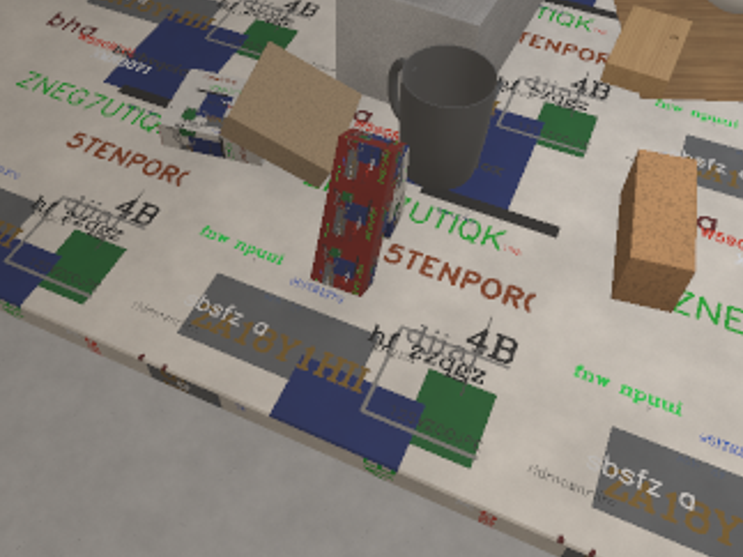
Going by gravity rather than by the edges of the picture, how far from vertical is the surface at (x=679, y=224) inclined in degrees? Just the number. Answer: 90
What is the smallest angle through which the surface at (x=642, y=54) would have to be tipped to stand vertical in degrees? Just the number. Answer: 90
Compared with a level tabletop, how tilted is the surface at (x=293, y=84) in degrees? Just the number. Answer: 26
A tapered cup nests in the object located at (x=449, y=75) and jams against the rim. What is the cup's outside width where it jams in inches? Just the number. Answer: 3.3
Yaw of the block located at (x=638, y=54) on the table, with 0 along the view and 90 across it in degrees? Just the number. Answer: 25
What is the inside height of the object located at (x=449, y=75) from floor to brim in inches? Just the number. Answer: 4.3
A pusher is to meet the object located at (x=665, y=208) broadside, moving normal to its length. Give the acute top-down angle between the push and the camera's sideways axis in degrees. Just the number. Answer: 13
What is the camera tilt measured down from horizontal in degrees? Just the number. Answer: 55
